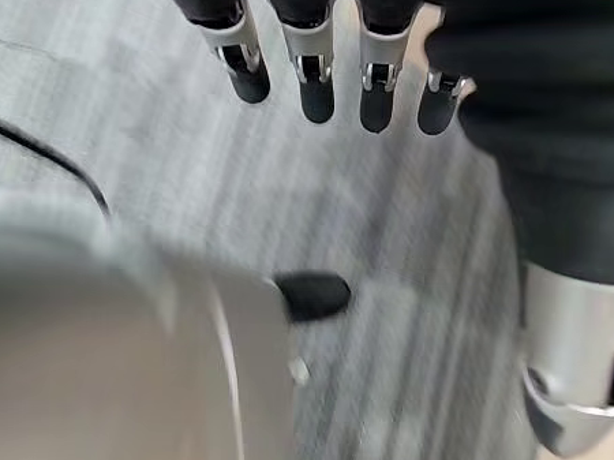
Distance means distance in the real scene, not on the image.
I want to know how far point (6, 456) is from point (601, 427).
Around 6.2 inches, point to point.
I'd like to know which is nearer the camera: point (6, 456) or point (244, 240).
point (6, 456)
please estimate depth for point (556, 258)
Roughly 2.5 inches.
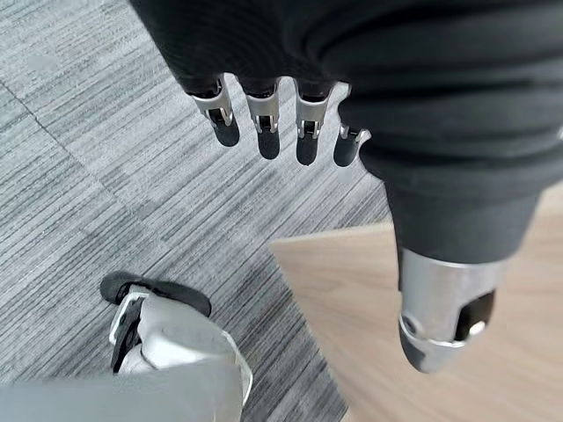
I want to know how far point (379, 328) is from point (303, 365).
Around 13.6 inches, point to point.
I'd like to know which is nearer the camera: point (448, 90) or point (303, 365).
point (448, 90)
please estimate depth for point (196, 75)
Roughly 3.5 inches.
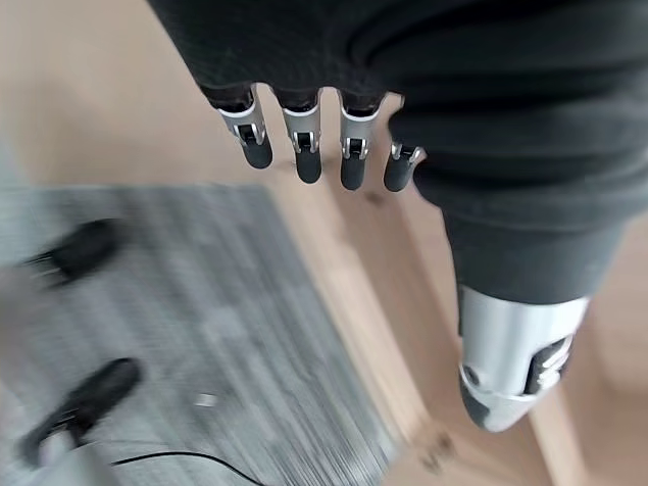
I want to know how far point (395, 154) is from point (382, 440).
Around 36.3 inches, point to point.
I'd like to know which is nearer the camera: point (395, 154) or point (376, 348).
point (395, 154)
please estimate depth for point (247, 337)
Roughly 26.9 inches.
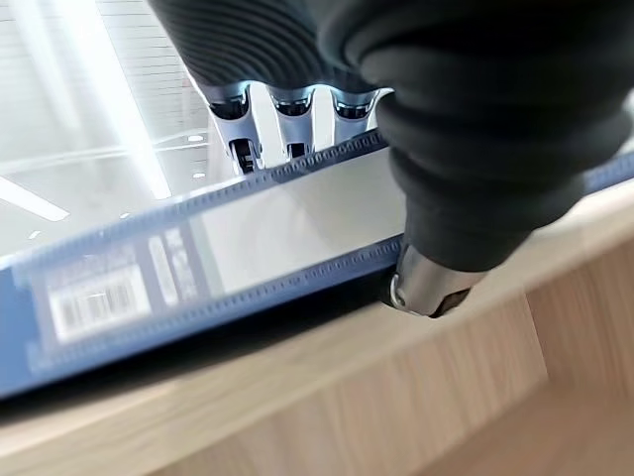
I want to know how far point (98, 307) is from point (454, 165).
Around 5.0 inches, point to point.
I'd like to know which is nearer the camera: point (145, 381) or point (222, 73).
point (222, 73)
please estimate depth for point (315, 55)
Roughly 3.2 inches.
